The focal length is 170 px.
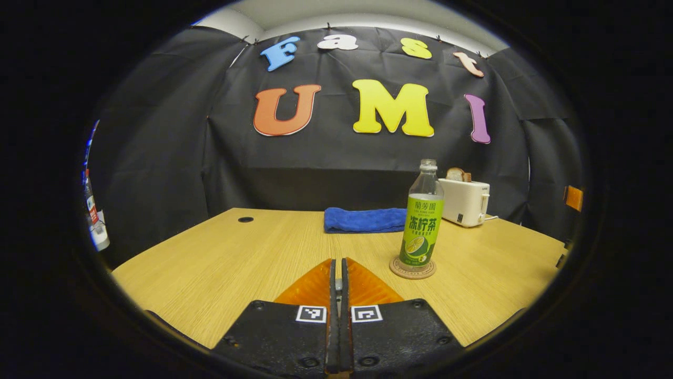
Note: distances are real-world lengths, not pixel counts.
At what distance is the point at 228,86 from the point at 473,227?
4.080ft

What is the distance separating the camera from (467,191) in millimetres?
384

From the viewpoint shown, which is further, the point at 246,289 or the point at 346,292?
the point at 246,289

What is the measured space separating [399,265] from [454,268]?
0.11m

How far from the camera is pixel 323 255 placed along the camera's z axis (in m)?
0.30

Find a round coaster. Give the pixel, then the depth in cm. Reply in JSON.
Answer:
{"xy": [413, 268], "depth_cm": 22.7}

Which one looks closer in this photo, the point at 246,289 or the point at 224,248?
the point at 246,289

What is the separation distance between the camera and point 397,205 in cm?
60.8

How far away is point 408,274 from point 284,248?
242 mm

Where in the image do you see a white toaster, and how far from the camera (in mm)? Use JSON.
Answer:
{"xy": [465, 201], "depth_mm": 391}

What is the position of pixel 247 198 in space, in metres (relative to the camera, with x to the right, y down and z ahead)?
(-0.373, 0.017, 0.630)

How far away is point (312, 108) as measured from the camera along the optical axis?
0.59m

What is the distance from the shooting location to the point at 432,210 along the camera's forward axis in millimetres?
205

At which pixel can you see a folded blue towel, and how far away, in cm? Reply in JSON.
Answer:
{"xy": [363, 219], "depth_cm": 46.9}

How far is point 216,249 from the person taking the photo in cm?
26.5

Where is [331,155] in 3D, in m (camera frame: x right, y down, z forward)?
(-0.022, -0.162, 0.590)

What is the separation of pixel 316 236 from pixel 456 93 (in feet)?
2.96

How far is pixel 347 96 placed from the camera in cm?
57.0

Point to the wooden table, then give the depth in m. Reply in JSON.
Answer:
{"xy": [236, 258], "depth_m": 0.250}

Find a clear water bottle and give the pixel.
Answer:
(422, 221)

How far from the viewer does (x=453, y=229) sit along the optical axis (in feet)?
1.32

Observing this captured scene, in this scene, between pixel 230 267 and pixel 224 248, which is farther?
pixel 224 248
